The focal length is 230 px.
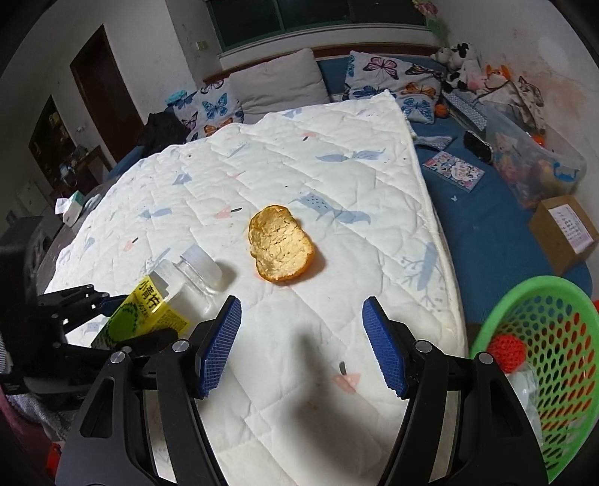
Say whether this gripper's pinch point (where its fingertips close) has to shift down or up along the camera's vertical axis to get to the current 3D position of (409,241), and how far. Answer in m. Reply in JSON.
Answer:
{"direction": "up", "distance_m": 0.036}

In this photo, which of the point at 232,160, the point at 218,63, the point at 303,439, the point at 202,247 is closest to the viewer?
the point at 303,439

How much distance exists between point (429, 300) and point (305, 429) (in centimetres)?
12.5

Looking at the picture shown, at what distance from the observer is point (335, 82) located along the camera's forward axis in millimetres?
1205

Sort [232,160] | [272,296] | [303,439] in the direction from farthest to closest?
[232,160] > [272,296] > [303,439]

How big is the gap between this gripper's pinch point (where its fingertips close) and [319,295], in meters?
0.05

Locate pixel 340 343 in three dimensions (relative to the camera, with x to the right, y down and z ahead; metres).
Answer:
(0.027, 0.070, 0.147)

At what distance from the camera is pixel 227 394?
0.14 meters

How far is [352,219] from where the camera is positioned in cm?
21.8

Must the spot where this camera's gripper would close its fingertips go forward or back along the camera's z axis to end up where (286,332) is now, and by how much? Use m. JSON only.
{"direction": "forward", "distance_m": 0.031}

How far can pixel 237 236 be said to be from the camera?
0.24 meters

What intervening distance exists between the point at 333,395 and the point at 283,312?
0.07 meters

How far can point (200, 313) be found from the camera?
18.5cm

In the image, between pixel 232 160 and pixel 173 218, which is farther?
pixel 232 160

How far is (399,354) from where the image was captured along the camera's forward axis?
70 millimetres

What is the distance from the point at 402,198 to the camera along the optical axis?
220 millimetres

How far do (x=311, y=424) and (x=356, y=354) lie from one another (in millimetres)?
57

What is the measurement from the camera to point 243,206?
27.2 cm

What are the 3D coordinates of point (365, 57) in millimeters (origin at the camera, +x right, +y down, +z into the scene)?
(386, -1102, 1018)

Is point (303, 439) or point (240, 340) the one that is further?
point (240, 340)

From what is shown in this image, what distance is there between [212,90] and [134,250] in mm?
1526

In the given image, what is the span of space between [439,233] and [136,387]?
241 millimetres

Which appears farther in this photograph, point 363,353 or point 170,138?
point 170,138

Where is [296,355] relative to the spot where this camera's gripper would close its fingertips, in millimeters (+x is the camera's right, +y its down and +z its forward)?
(-5, 44, 18)

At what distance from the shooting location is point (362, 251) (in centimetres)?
19.1

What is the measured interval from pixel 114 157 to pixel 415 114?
122.41 inches

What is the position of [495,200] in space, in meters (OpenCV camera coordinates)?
(0.634, -0.135, 0.549)
